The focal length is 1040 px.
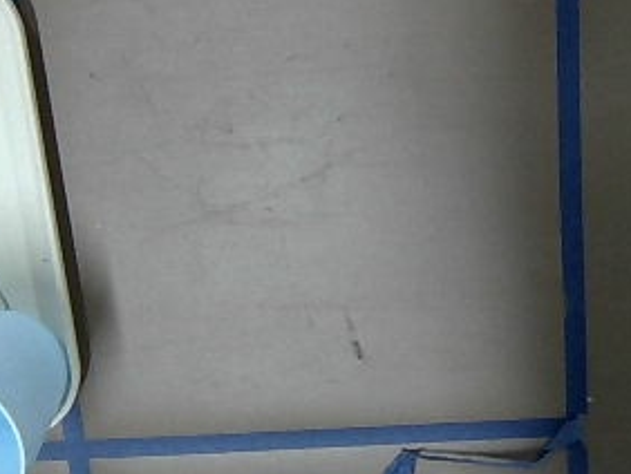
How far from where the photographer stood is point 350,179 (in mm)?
466

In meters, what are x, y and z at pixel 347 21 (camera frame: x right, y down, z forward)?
(0.014, -0.093, 0.444)

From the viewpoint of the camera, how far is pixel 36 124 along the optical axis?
46.6cm

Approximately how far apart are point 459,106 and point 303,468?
0.635 ft

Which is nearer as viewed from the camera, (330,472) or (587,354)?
(587,354)

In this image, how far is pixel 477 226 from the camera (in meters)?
0.466

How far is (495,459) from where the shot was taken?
19.78 inches

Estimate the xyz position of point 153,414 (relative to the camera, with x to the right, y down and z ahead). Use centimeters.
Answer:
(-7.6, 8.4, 51.6)

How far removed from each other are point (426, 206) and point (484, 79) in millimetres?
64

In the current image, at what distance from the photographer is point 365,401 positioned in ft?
1.641

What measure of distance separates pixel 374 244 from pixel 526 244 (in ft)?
0.228

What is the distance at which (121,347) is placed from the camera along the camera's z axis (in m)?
0.506

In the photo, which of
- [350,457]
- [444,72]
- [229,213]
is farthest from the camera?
[350,457]

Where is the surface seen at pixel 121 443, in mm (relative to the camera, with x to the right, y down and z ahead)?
(-92, 99, 522)

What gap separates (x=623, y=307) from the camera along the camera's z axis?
0.471 metres

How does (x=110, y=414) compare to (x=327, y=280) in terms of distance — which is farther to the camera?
(x=110, y=414)

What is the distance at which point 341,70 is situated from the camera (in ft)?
1.479

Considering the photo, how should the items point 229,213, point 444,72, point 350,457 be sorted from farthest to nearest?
point 350,457 → point 229,213 → point 444,72

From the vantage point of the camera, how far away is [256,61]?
0.454m

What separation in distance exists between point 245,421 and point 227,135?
0.140 metres

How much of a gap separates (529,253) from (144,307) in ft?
0.590

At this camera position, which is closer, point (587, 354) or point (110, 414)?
point (587, 354)

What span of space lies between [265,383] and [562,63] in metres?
0.204
